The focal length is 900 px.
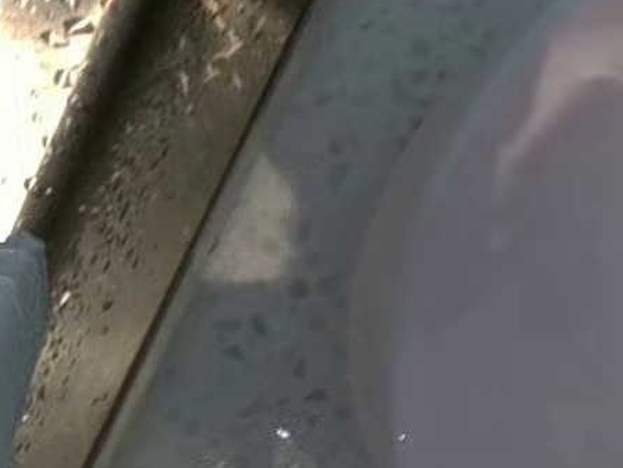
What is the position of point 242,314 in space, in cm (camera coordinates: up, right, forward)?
(-1.4, -1.2, 15.0)

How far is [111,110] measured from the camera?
0.34 meters

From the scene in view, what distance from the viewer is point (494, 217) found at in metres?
0.16

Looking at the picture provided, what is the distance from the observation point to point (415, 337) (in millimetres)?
152

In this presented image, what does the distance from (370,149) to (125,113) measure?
0.20m

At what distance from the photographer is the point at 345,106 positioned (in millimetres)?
149

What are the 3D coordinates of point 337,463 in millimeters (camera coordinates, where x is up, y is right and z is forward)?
(-41, 4, 157)

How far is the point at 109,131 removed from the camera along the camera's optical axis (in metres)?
0.33

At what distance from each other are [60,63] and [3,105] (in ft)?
0.09

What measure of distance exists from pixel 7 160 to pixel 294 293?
0.23 meters

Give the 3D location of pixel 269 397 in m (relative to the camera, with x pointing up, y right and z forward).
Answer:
(-0.028, -0.008, 0.153)

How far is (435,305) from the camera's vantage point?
0.15 metres

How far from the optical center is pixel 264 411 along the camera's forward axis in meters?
0.15

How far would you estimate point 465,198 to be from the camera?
0.16 m

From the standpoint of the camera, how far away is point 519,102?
15.9 cm

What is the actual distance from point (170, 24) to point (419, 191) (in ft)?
0.66

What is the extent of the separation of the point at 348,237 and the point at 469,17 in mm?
41
